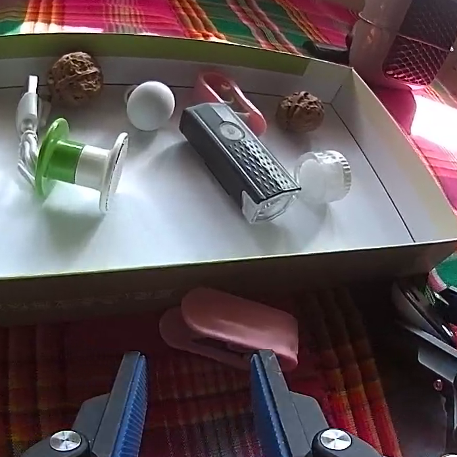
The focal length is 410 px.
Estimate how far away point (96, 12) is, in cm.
27.8
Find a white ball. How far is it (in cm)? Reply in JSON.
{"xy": [151, 102], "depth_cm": 19.0}
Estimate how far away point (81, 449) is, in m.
0.075
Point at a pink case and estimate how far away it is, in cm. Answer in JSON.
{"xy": [224, 327], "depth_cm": 13.0}
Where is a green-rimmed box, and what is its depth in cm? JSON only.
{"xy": [5, 256], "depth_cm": 14.6}
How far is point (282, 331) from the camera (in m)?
0.138
